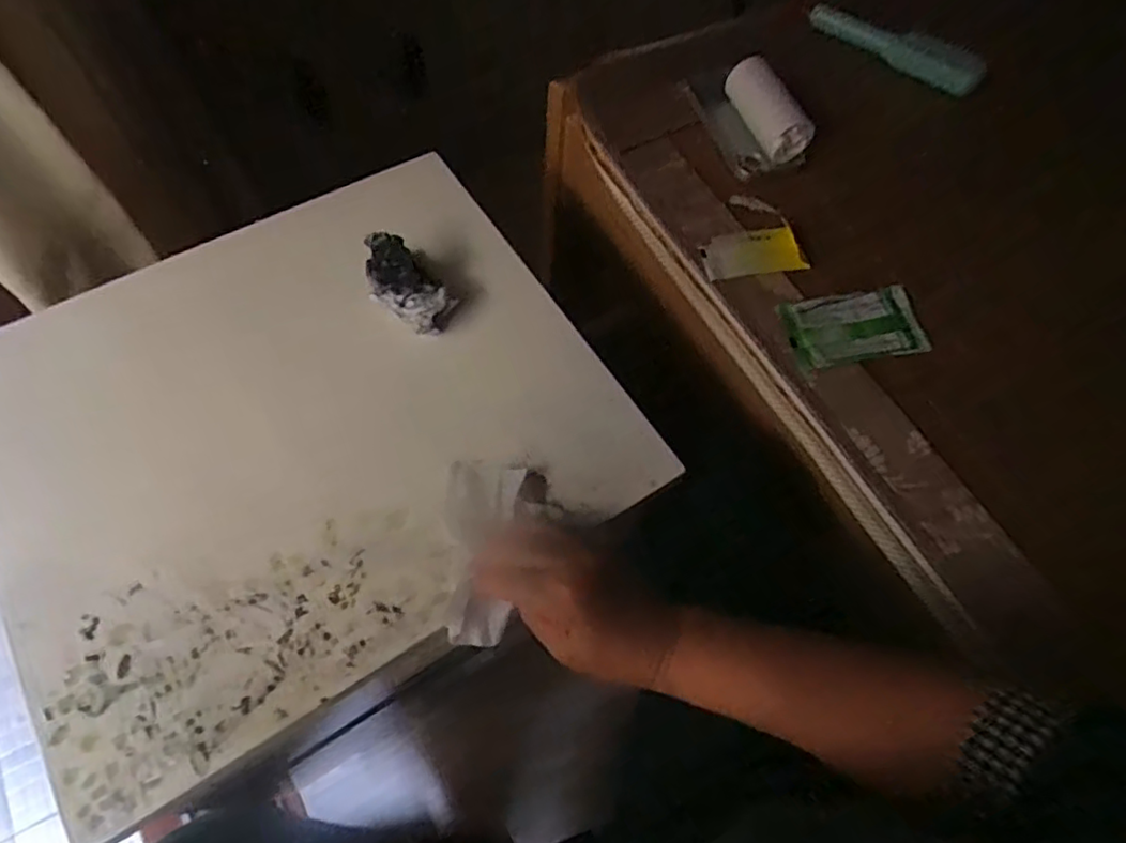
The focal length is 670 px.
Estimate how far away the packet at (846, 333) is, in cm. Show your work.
Edge pixels: (788, 340), (917, 317)
Actual size ~ 11.0 cm
Size in pixels = sqrt((917 - 788)**2 + (340 - 317)**2) = 131 px
Depth = focal length * actual size / size in pixels = 670 * 11.0 / 131 = 56.3 cm
